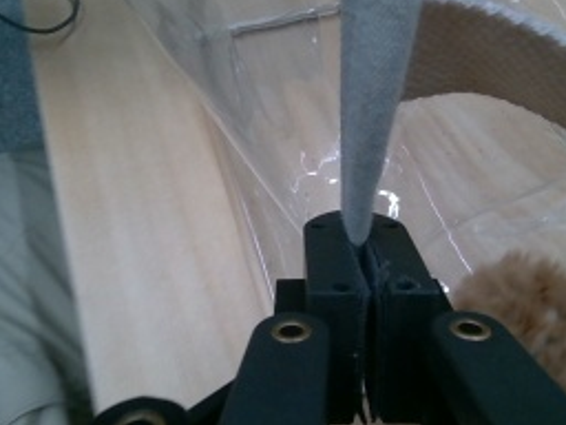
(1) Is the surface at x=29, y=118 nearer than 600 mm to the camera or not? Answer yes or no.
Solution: No
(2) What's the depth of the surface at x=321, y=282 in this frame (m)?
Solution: 0.09 m
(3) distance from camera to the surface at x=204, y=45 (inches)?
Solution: 13 in
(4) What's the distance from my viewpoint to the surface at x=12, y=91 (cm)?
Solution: 118 cm
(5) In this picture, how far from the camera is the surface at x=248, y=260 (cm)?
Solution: 23 cm
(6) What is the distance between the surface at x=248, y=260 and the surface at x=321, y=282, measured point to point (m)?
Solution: 0.15 m
